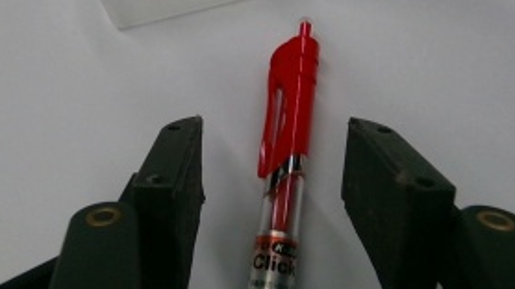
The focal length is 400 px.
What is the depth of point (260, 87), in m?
0.14
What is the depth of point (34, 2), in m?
0.16
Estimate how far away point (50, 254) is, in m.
0.12
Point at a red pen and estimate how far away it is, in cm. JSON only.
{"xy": [293, 58], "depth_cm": 13.1}
